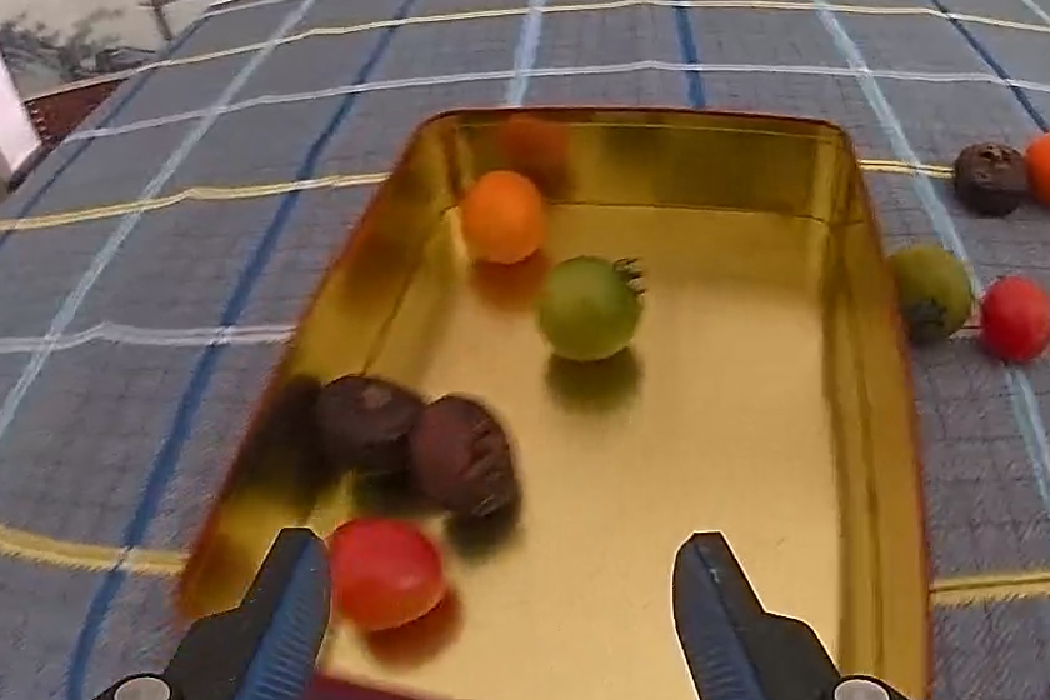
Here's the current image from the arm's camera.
<question>In a left-right mirrored copy of the photo, which side of the green fruit at pixel <591, 309> is the red fruit at pixel <1018, 319> on, right or left?</question>
<answer>left</answer>
<question>To nest the green fruit at pixel <591, 309> onto the dark fruit at pixel <990, 178>, which horizontal direction must the green fruit at pixel <591, 309> move as the camera sees it: right or left?</question>
<answer>right</answer>
<question>Is the pixel column number of the dark fruit at pixel <990, 178> lower than that of the image's centre column?</question>
<answer>no</answer>
